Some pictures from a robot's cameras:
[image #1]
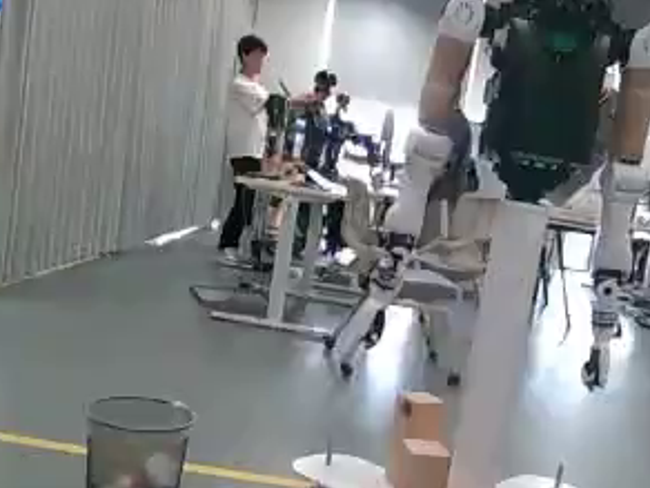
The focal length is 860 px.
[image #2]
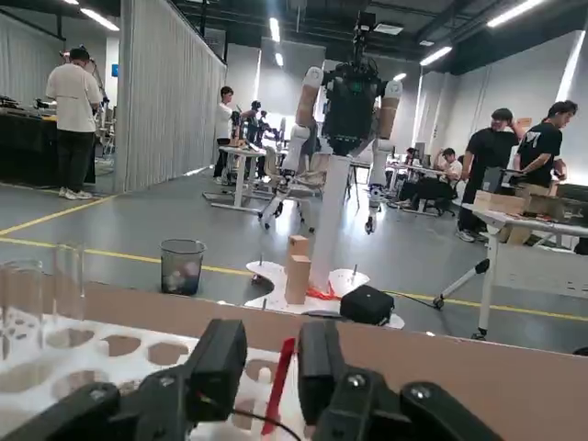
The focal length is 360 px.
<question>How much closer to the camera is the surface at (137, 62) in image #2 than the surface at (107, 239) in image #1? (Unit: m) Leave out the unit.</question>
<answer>1.72</answer>
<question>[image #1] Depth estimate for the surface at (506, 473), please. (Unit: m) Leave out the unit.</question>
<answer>2.83</answer>
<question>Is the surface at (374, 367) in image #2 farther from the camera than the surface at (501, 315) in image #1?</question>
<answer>No.</answer>
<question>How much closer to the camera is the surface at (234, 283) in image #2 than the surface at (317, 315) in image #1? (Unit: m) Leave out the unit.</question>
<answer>2.68</answer>
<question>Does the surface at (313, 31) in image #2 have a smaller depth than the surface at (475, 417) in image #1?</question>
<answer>No.</answer>
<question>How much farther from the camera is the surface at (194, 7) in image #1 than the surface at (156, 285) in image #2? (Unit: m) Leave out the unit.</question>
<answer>4.98</answer>
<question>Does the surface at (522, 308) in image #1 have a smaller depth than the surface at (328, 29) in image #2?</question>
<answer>Yes.</answer>
